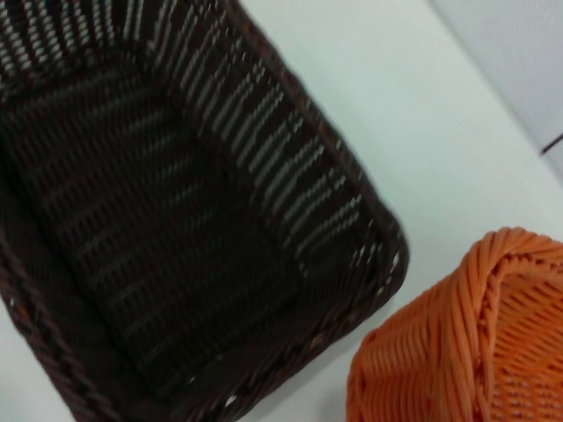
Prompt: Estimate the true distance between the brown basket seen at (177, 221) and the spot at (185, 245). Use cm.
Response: The distance is about 1.9 cm.

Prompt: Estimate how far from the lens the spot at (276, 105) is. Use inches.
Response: 13.8 in from the camera.

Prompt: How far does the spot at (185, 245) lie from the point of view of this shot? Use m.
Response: Depth: 0.368 m.

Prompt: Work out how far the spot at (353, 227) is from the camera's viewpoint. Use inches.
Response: Its depth is about 13.2 in.

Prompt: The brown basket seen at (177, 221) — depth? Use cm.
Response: Close to 37.4 cm.

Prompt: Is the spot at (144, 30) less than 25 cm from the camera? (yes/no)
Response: No

